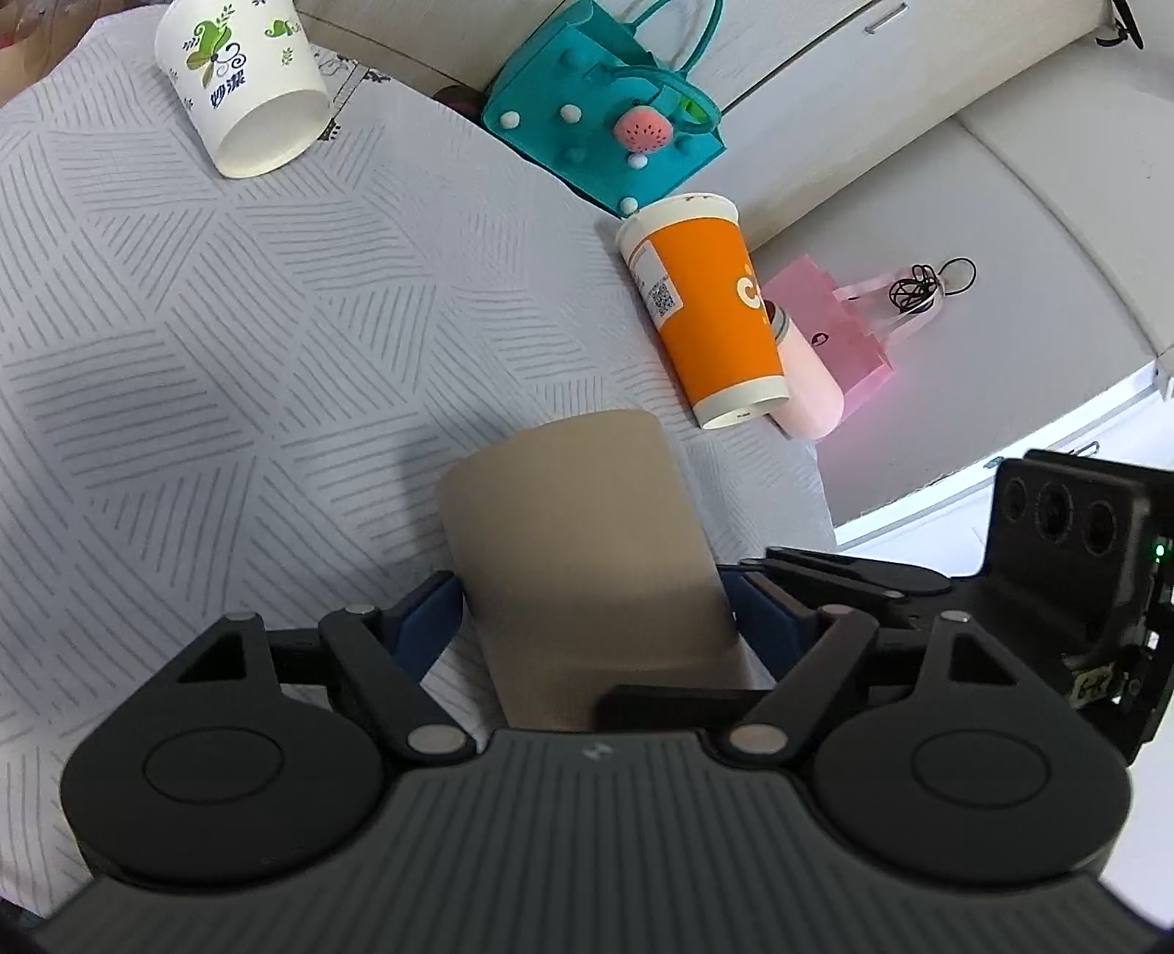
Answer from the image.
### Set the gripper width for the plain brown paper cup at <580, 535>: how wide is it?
6.7 cm.

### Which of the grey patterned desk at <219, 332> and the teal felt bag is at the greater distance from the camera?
The teal felt bag.

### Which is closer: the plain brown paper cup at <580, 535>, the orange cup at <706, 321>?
The plain brown paper cup.

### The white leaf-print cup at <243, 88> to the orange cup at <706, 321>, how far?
25.6 cm.

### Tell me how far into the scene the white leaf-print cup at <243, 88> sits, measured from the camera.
12.6 cm.

